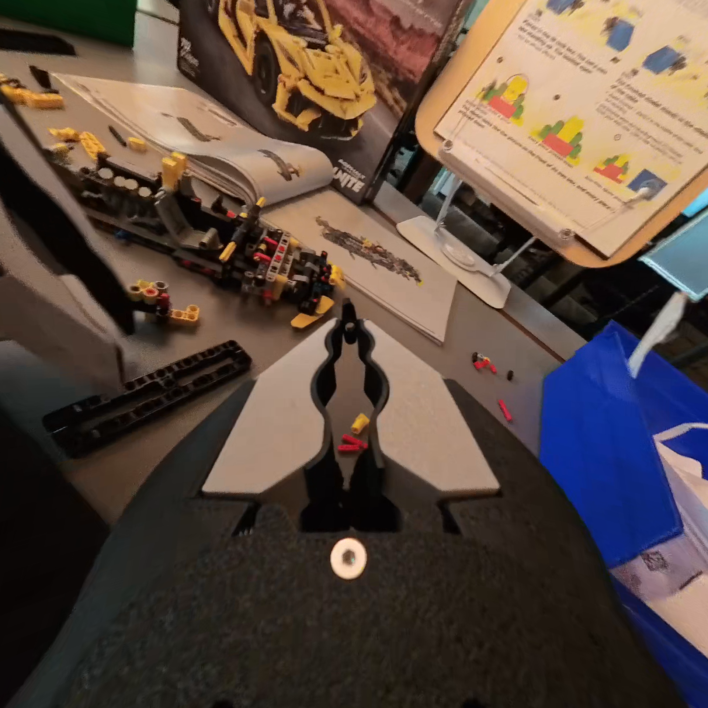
[request] Say which is more distant from the camera: the grey counter seen at x=479, y=325 or the beam seen at x=153, y=394.
A) the grey counter B) the beam
[reply] A) the grey counter
[request] Looking at this photo, is the blue bin seen at x=605, y=440 farther from the camera than the small black pin seen at x=347, y=312?
A) No B) Yes
[reply] B) Yes
[request] How far are the instruction book seen at x=229, y=153 and the car box seen at x=306, y=76 from each other?
A) 11 cm B) 20 cm C) 39 cm
[reply] B) 20 cm
[request] How much further away from here is the spot at x=455, y=334 than the spot at x=235, y=544?
A) 8 cm B) 17 cm C) 32 cm
[reply] C) 32 cm
[request] How far away does the car box seen at x=306, y=76 sit from the point where this was shot?
A) 42 cm B) 26 cm
[reply] A) 42 cm
[request] Now find how far the blue bin seen at x=605, y=440 is from the small black pin seen at x=347, y=312.
A) 12 cm B) 23 cm C) 6 cm D) 44 cm
[reply] B) 23 cm
[request] Distance between the grey counter seen at x=479, y=325 and the beam seen at x=153, y=394 please
A) 82 cm B) 39 cm
[reply] B) 39 cm
